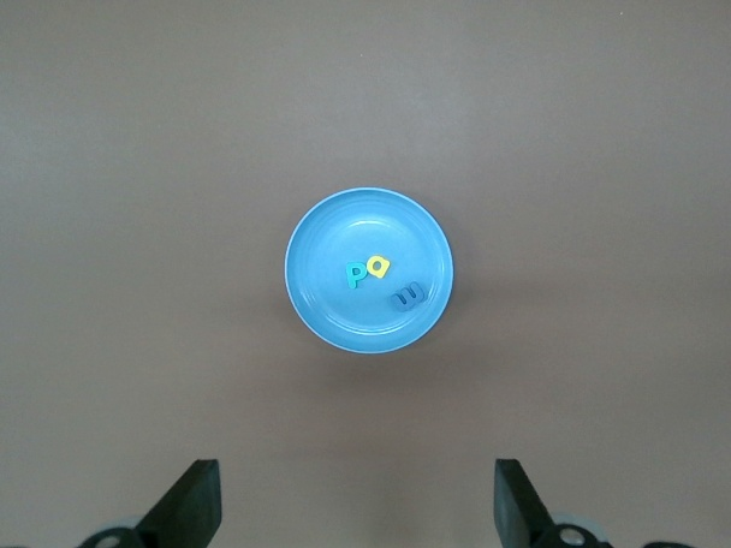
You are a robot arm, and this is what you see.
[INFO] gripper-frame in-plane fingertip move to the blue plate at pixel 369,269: left: 13 millimetres and up: 56 millimetres
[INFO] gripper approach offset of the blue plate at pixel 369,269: 403 millimetres
